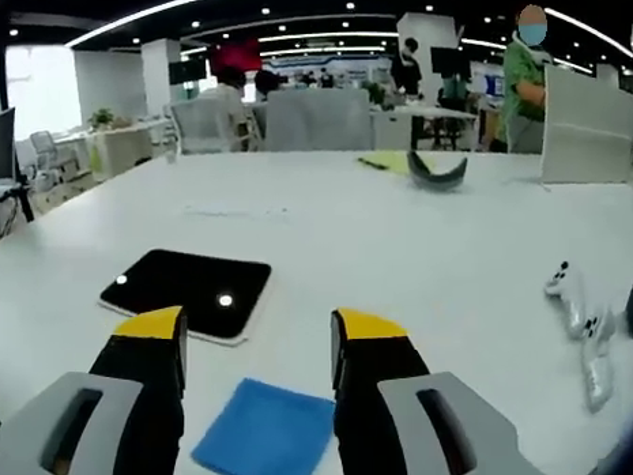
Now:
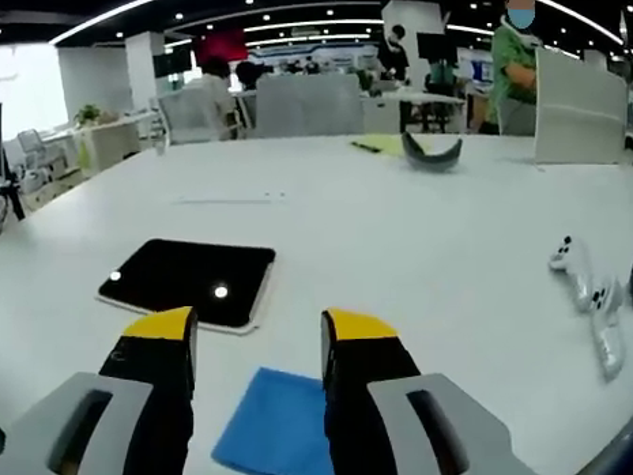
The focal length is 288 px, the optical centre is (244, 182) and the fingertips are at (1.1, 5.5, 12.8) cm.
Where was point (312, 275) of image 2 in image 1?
[308, 290]
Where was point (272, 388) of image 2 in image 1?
[255, 398]
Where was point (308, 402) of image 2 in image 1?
[288, 413]
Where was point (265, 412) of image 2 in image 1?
[247, 420]
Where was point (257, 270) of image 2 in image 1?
[255, 283]
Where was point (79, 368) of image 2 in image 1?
[71, 368]
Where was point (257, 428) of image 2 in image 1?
[237, 434]
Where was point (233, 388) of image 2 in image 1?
[218, 396]
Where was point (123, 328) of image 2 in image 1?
[114, 327]
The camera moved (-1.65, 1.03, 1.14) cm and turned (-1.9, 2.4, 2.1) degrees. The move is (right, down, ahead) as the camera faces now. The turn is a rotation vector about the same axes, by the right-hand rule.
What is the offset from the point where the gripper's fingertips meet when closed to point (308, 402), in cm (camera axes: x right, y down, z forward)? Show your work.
In image 1: (288, 413)
Lens distortion: too large to triangulate
Depth by eye ≈ 18.5 cm
Right of the camera ≈ 5.3 cm
Down from the camera ≈ 18.5 cm
From the fingertips = (right, down, depth) - fingertips = (5.3, 18.5, 18.5) - (1.1, 5.5, 12.8) = (4.2, 13.0, 5.7) cm
Would closing now pinch that exact spot? no
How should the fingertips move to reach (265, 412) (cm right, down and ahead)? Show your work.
In image 1: (247, 420)
Lens distortion: too large to triangulate
Depth by eye ≈ 18.2 cm
Right of the camera ≈ 1.7 cm
Down from the camera ≈ 19.2 cm
From the fingertips = (right, down, depth) - fingertips = (1.7, 19.2, 18.2) - (1.1, 5.5, 12.8) = (0.6, 13.7, 5.4) cm
Would closing now pinch that exact spot? no
